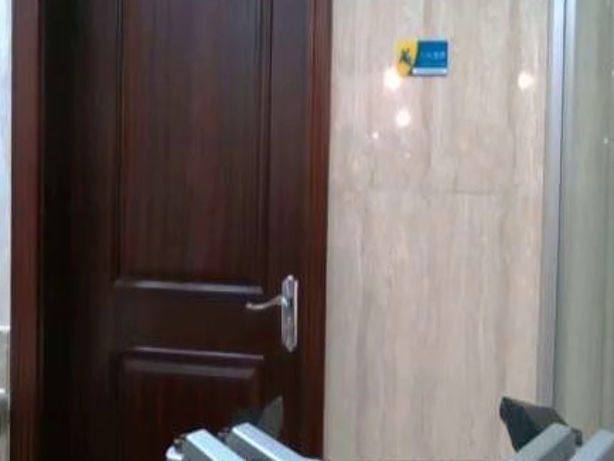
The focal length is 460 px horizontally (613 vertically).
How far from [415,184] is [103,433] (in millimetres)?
1004

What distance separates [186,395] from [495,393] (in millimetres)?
820

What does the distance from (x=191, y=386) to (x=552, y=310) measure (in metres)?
0.943

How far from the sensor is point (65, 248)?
135.6 centimetres

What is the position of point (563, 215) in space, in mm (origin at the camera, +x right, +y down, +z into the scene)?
(574, -27, 961)

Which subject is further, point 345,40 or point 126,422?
point 126,422

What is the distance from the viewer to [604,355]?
0.925 meters

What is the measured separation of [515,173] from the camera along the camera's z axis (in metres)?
1.016

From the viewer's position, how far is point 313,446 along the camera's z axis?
3.567 feet

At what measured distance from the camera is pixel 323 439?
1.098 meters

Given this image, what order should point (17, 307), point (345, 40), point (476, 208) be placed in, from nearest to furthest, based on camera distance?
1. point (476, 208)
2. point (345, 40)
3. point (17, 307)

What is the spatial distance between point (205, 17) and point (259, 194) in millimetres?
387

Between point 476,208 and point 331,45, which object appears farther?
point 331,45

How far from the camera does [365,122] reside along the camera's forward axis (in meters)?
1.099

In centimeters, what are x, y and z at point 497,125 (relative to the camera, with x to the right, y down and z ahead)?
(44.3, -18.5, 102.8)

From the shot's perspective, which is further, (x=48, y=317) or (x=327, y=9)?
(x=48, y=317)

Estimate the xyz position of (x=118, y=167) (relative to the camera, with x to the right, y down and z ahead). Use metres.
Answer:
(-0.512, -0.128, 1.351)

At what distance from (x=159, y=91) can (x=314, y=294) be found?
0.621 m

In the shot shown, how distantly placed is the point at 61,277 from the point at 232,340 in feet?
1.587

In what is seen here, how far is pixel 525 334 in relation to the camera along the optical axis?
3.293 feet

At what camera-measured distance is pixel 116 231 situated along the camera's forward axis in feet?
4.426

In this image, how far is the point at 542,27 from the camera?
100.9 centimetres

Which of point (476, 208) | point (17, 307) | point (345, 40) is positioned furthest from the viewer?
point (17, 307)
